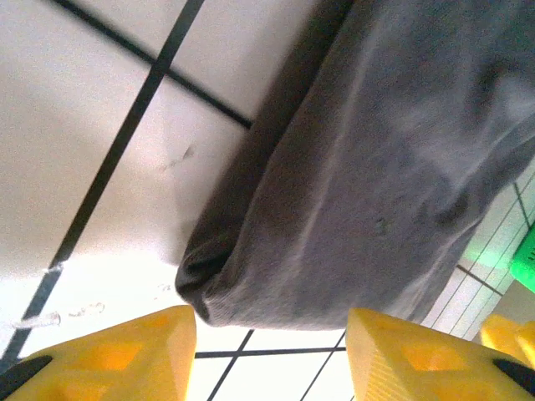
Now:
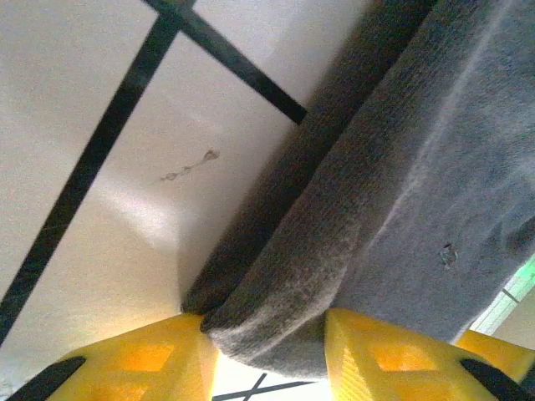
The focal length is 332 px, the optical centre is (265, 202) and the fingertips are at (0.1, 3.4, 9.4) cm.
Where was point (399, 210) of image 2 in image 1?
[330, 190]
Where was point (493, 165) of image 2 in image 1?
[403, 154]
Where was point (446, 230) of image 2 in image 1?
[377, 208]
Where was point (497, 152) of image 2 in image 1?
[401, 147]
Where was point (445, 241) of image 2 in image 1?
[377, 216]
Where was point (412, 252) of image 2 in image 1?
[351, 226]
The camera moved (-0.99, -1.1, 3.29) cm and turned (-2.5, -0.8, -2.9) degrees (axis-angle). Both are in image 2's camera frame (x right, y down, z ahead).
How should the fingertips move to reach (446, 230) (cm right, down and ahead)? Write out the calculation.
Match in image 1: (377, 208)
Lens distortion: small
Without the rotation = (377, 208) rotated by (2.5, 0.8, 2.9) degrees = (382, 199)
Disparity in x = 382 - 446 = -64 px
Pixels from centre = 382 - 265 = 117 px
Depth = (focal length * move right - pixels from centre * move ahead) / disparity = (332 * (-0.99) - 117 * 3.29) / (-64) = (-328.68 - 384.93) / (-64) = -713.61 / (-64) = 11.2 cm
Right of the camera = (x - centre x) * depth / focal length = (446 - 265) * 11.2 / 332 = 6.1 cm
Down from the camera = (y - centre y) * depth / focal length = (230 - 202) * 11.2 / 332 = 0.9 cm
Offset = (right, down, depth) - fingertips = (6.1, 0.9, 11.2) - (0.1, 3.4, 9.4) = (6.0, -2.5, 1.8) cm
Between the fingers? no
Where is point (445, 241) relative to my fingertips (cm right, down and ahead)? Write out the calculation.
Match in image 1: (377, 216)
Lens distortion: small
Without the rotation = (377, 216) rotated by (2.5, 0.8, 2.9) degrees = (382, 207)
Disparity in x = 382 - 445 = -63 px
Pixels from centre = 382 - 265 = 117 px
Depth = (focal length * move right - pixels from centre * move ahead) / disparity = (332 * (-0.99) - 117 * 3.29) / (-63) = (-328.68 - 384.93) / (-63) = -713.61 / (-63) = 11.3 cm
Right of the camera = (x - centre x) * depth / focal length = (445 - 265) * 11.3 / 332 = 6.1 cm
Down from the camera = (y - centre y) * depth / focal length = (241 - 202) * 11.3 / 332 = 1.3 cm
Offset = (right, down, depth) - fingertips = (6.1, 1.3, 11.3) - (0.1, 3.4, 9.4) = (6.0, -2.1, 1.9) cm
Between the fingers? no
